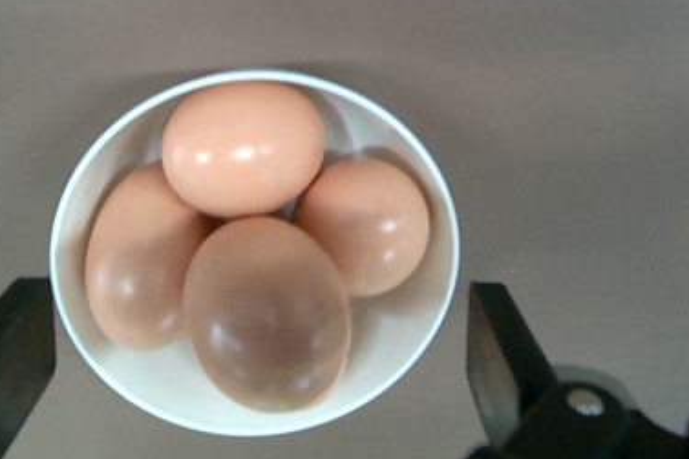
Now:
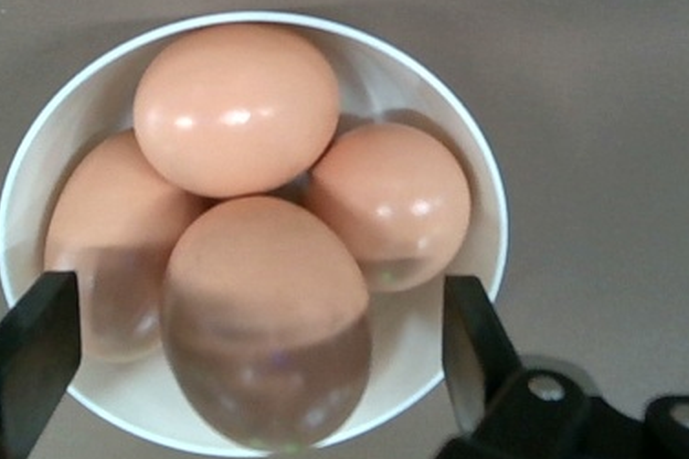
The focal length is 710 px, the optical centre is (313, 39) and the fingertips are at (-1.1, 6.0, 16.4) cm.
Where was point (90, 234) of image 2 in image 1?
[123, 249]
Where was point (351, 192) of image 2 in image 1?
[334, 214]
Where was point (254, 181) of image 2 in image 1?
[257, 204]
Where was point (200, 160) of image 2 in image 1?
[214, 188]
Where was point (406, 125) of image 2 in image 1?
[379, 160]
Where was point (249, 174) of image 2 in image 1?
[252, 199]
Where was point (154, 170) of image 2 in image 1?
[177, 196]
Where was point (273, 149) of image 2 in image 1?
[272, 179]
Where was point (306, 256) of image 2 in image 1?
[297, 264]
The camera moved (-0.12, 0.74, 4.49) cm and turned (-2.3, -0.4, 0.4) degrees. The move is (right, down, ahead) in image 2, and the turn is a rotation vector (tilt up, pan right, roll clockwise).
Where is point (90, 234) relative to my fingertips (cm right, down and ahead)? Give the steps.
Same point in image 1: (123, 249)
Lens distortion: small
Corrected for the turn = (123, 249) rotated by (2.3, 0.4, -0.4) degrees = (132, 219)
Disparity in x = 132 - 90 = 42 px
Pixels from centre = 132 - 313 = -181 px
Depth = (focal length · move right - pixels from centre · move ahead) / disparity = (710 · (-0.12) - (-181) · 4.49) / 42 = (-85.2 - (-812.69)) / 42 = 727.49 / 42 = 17.3 cm
Right of the camera = (x - centre x) · depth / focal length = (90 - 313) · 17.3 / 710 = -5.4 cm
Down from the camera = (y - centre y) · depth / focal length = (234 - 39) · 17.3 / 710 = 4.8 cm
From the fingertips = (right, down, depth) - fingertips = (-5.4, 4.8, 17.3) - (-1.1, 6.0, 16.4) = (-4.3, -1.2, 0.9) cm
Between the fingers? maybe
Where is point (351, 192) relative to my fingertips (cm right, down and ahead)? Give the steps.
Same point in image 1: (334, 214)
Lens distortion: small, but the point shifts too little to triangulate reliably
Depth by eye ≈ 17.2 cm
Right of the camera = (x - centre x) · depth / focal length = (351 - 313) · 17.2 / 710 = 0.9 cm
Down from the camera = (y - centre y) · depth / focal length = (192 - 39) · 17.2 / 710 = 3.7 cm
From the fingertips = (right, down, depth) - fingertips = (0.9, 3.7, 17.2) - (-1.1, 6.0, 16.4) = (2.0, -2.3, 0.8) cm
Between the fingers? no
